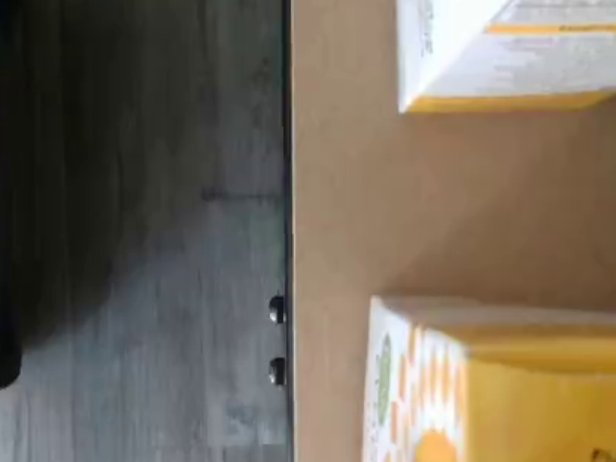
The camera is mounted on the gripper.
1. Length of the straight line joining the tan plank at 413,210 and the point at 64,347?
78.2 cm
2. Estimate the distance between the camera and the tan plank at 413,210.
24.5 cm
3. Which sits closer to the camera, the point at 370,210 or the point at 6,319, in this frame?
The point at 370,210
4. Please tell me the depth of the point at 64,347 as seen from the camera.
96.0 cm
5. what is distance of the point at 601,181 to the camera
24.6 cm
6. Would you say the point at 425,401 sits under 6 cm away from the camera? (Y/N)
N
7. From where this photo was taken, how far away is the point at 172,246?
96.8 cm
